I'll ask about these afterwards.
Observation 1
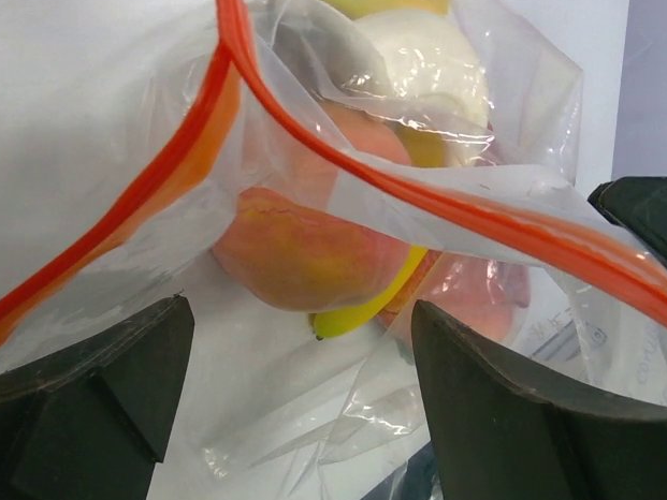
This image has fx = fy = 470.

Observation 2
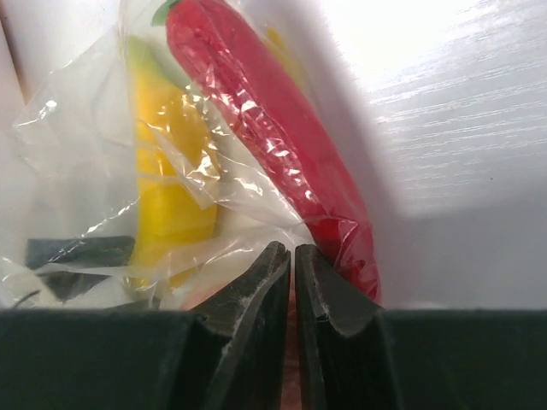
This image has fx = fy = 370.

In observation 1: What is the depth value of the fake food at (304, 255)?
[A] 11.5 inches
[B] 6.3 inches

B

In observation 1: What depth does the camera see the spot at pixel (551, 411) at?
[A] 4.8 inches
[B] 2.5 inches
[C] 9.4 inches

B

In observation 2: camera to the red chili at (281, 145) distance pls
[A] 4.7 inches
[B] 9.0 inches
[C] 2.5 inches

A

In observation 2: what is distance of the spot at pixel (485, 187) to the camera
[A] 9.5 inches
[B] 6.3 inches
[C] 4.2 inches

C

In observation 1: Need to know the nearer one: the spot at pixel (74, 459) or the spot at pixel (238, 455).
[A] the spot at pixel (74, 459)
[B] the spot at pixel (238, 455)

A

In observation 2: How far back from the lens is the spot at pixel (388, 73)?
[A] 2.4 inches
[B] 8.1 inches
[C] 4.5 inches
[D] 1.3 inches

C

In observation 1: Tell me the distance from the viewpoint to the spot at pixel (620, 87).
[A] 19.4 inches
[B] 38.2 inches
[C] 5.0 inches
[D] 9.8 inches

A

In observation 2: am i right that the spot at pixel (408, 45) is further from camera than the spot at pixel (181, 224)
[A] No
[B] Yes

A

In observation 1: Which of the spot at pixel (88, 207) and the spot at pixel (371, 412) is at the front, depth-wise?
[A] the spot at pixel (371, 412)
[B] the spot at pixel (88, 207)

B

